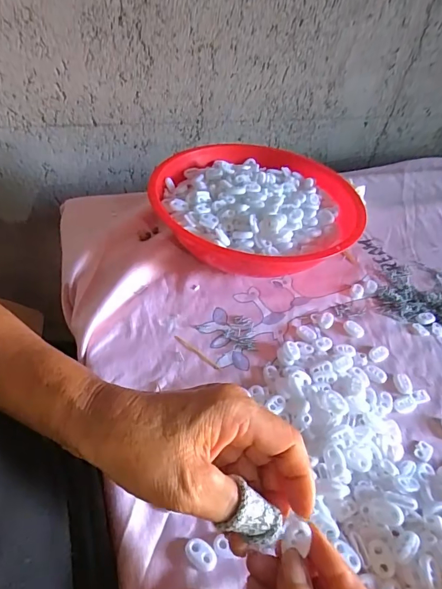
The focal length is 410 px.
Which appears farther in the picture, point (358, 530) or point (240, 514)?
point (358, 530)

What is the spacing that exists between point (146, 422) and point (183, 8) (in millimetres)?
632

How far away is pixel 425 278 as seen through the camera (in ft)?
1.738

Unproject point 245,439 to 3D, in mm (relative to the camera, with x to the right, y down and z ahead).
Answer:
(13, 81, 230)

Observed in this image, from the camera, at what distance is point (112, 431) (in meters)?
0.216

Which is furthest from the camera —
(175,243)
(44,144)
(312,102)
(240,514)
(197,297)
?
(312,102)

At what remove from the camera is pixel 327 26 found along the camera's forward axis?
71.0 centimetres

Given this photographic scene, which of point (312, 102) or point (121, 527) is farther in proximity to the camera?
point (312, 102)

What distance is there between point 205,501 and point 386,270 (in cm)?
41.1

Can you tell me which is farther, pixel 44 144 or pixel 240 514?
pixel 44 144

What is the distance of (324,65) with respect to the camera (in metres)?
0.762

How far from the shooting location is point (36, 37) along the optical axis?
574 millimetres

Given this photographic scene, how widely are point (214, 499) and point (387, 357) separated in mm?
279

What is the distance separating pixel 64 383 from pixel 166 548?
0.471 ft

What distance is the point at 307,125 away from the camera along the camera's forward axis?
0.841 metres

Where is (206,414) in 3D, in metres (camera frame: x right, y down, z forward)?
(-0.008, 0.066, 0.223)

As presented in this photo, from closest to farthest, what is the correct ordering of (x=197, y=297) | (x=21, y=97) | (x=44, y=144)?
(x=197, y=297), (x=21, y=97), (x=44, y=144)

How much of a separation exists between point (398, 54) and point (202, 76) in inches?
15.33

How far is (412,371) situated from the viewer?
42.3 centimetres

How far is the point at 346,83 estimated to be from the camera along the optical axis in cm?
80.1

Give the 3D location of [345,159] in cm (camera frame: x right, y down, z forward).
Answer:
(28.2, -30.7, 94.3)

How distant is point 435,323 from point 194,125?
1.748 ft

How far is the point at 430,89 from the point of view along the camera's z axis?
35.23 inches
